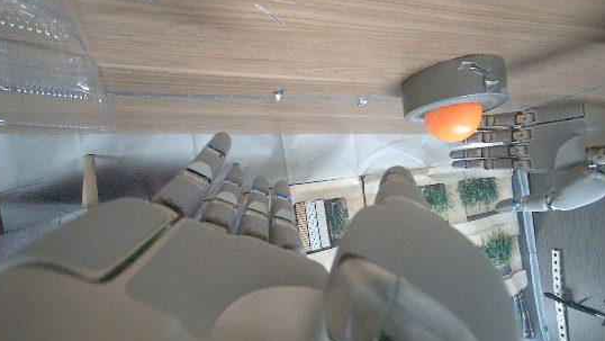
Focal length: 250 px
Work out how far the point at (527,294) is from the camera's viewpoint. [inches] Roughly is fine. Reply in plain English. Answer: It's about 37 inches away.
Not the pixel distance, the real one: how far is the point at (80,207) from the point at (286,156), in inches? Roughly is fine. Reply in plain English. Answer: 20 inches or so.
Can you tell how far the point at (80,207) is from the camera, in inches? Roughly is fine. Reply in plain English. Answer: About 22 inches.
